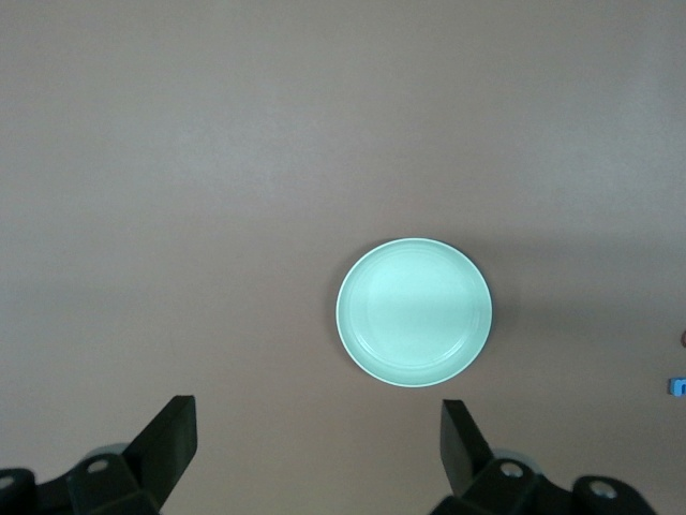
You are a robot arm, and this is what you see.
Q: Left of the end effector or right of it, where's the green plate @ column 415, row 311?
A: I'm going with right.
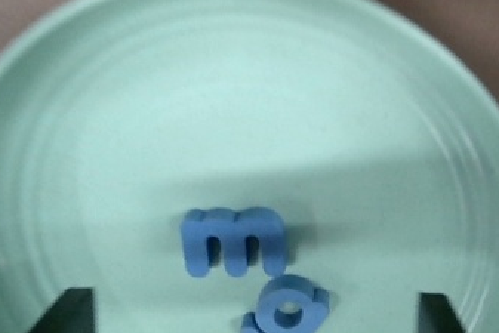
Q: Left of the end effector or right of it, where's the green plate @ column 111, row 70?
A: I'm going with left.
